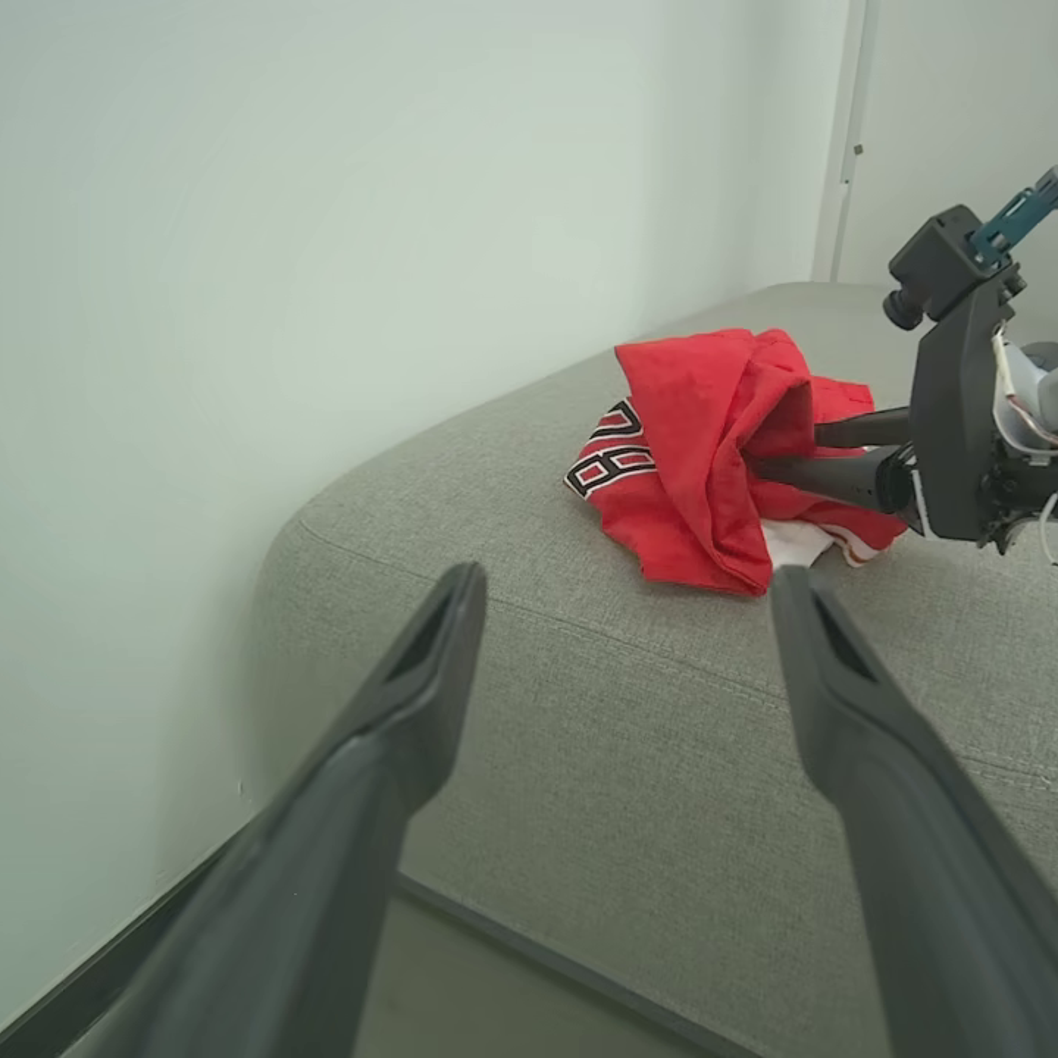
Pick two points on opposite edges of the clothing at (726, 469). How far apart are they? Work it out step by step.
Physical span ≈ 13.7 cm
Endpoints: (692, 337), (758, 594)
Apparent span = √((758 - 692)² + (594 - 337)²) = 265 px
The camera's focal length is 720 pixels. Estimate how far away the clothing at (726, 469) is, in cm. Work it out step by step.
Depth = focal length × physical span / apparent span = 720 × 13.7 / 265 = 37.2 cm
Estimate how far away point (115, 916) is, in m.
0.473
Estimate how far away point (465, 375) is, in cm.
65.0
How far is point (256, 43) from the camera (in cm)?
39.8
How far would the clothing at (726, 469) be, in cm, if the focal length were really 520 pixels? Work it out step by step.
Depth = focal length × physical span / apparent span = 520 × 13.7 / 265 = 26.9 cm
